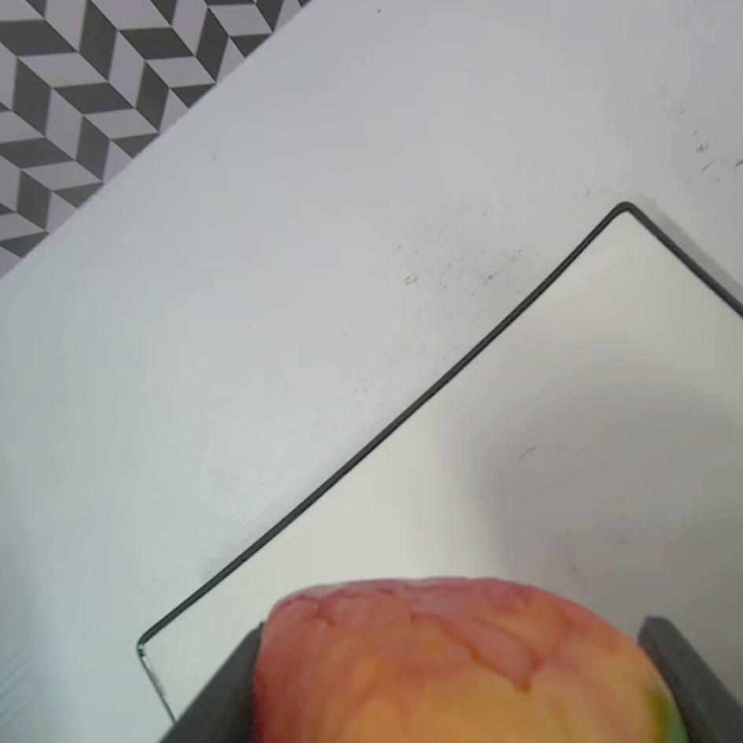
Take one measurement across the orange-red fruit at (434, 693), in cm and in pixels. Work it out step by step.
Physical size ≈ 5.8 cm
Endpoints: (254, 693), (666, 693)
Apparent size = 666 - 254 = 412 px
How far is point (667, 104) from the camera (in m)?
0.211
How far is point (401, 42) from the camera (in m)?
0.270
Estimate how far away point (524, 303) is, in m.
0.201
